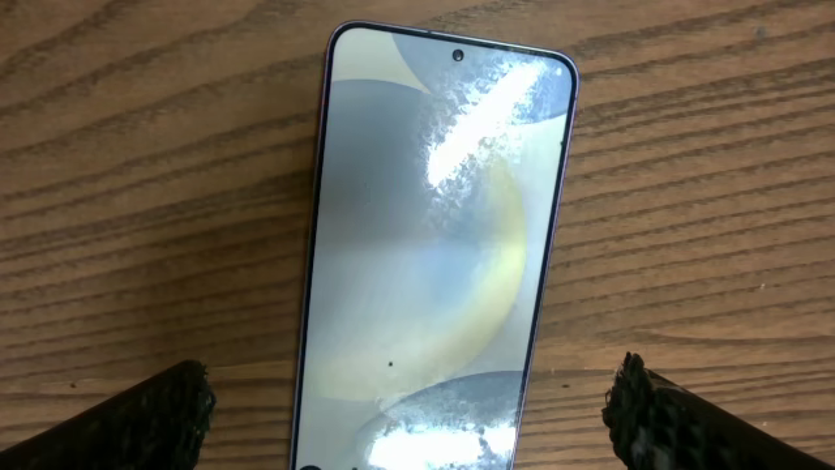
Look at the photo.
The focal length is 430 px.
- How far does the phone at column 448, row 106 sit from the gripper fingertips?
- 8cm
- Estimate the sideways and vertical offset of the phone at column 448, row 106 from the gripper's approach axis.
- 1cm to the right, 5cm up
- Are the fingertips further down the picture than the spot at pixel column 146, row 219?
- yes
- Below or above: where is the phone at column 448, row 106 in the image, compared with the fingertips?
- above
